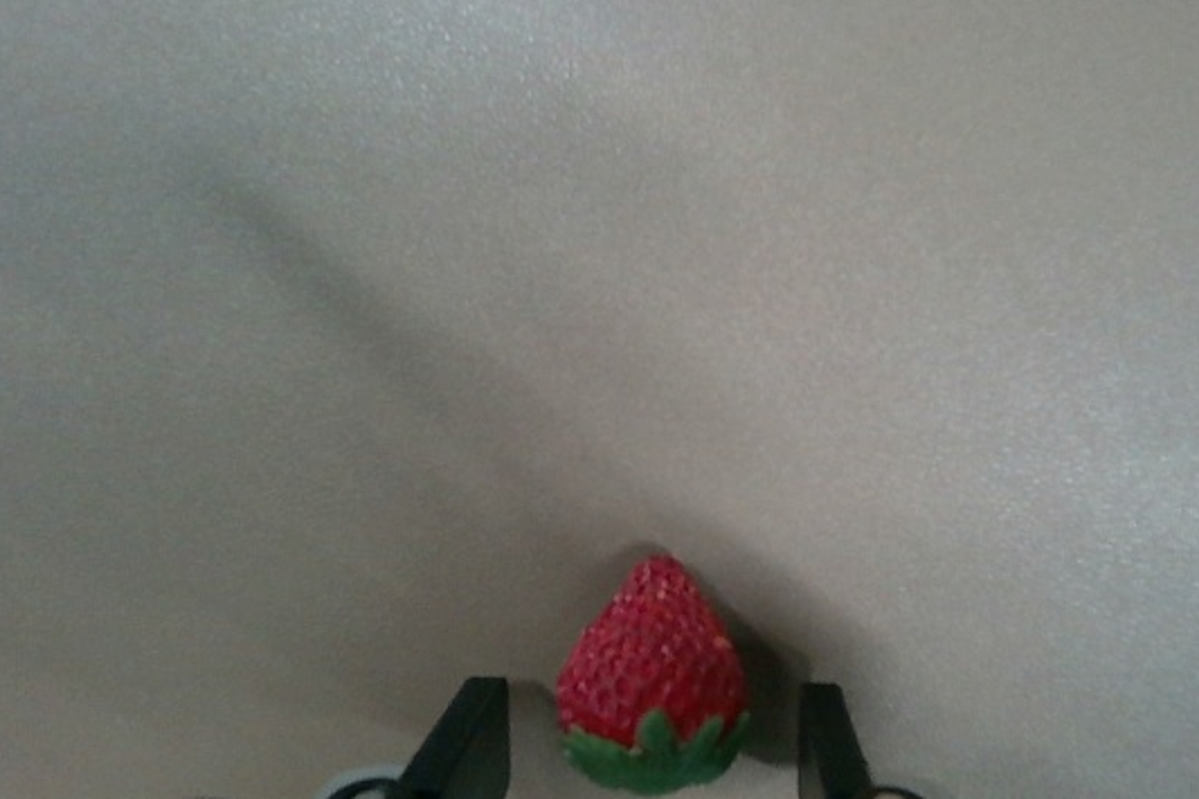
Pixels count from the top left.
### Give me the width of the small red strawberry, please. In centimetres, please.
3.1

